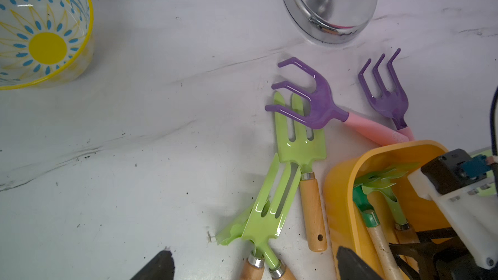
- Would a move to the left bring the gripper in line with the patterned bowl at (x=33, y=42)?
- Yes.
- How far ahead of the fingertips is the patterned bowl at (x=33, y=42), measured along the gripper's pointing direction, in cm?
- 14.5 centimetres from the fingertips.
